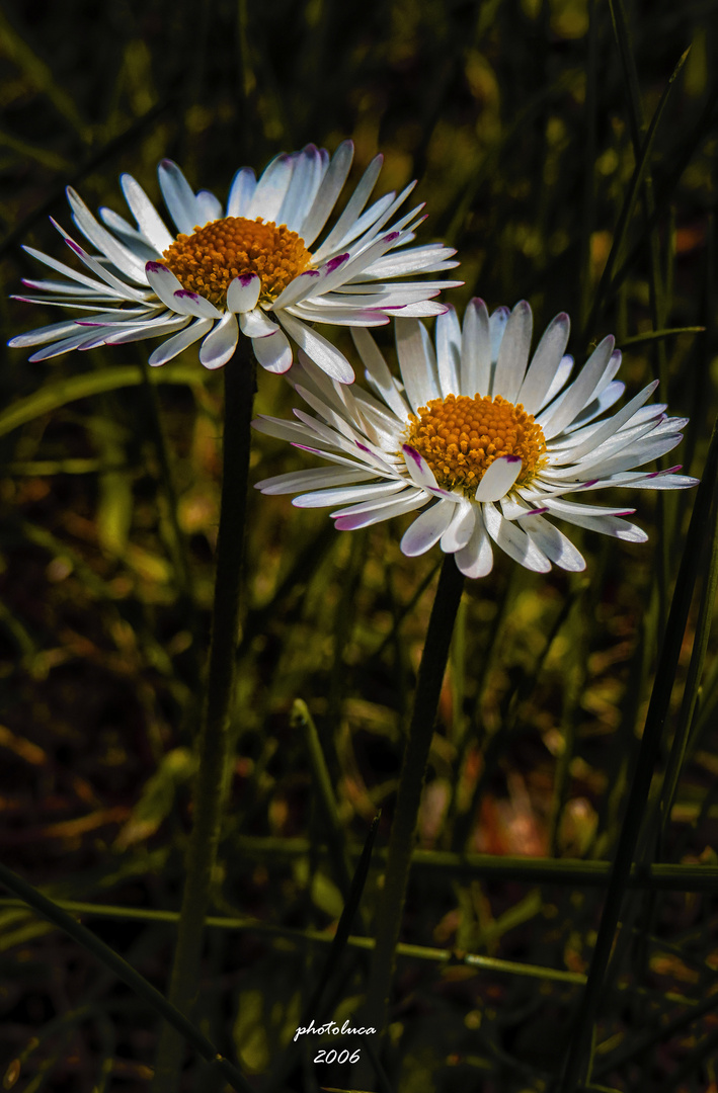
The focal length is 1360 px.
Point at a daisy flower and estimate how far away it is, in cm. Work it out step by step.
Pixel: (242, 265)
Edge pixels: (18, 299), (452, 249)
Span in pixels = √((452 − 18)² + (299 − 249)²) = 437 px
Actual span ≈ 2.4 cm
Distance = focal length × actual span ÷ span in pixels = 1360 × 2.4 ÷ 437 = 7.5 cm
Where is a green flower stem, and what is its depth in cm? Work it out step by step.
Pixel: (411, 790)
Edge pixels: (373, 1023), (451, 555)
Span in pixels = √((451 − 373)² + (1023 − 555)²) = 474 px
Actual span ≈ 2.5 cm
Distance = focal length × actual span ÷ span in pixels = 1360 × 2.5 ÷ 474 = 7.2 cm
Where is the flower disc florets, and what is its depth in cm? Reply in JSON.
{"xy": [236, 257], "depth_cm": 7.5}
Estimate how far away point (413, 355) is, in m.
0.079
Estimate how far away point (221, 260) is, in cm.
7.5
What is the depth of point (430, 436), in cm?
7.5
